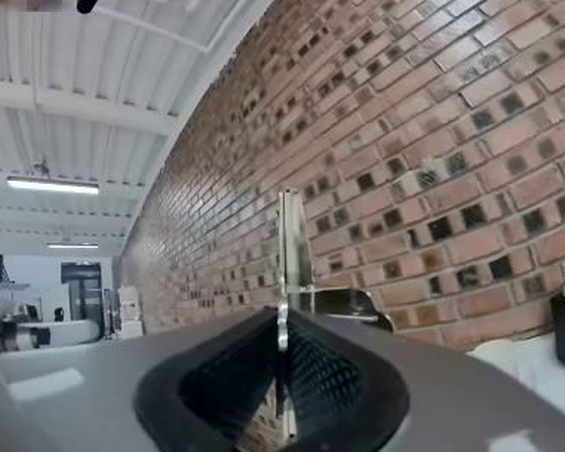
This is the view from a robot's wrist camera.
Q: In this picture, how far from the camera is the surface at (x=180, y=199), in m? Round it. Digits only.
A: 1.6
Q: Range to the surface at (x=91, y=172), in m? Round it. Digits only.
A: 2.5
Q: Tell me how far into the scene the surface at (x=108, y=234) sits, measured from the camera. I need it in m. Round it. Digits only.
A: 4.0
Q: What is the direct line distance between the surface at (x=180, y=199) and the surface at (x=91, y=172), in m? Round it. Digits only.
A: 2.1
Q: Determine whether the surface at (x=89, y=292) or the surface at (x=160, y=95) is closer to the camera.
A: surface at (x=160, y=95)
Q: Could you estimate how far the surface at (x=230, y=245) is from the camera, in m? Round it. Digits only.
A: 1.1
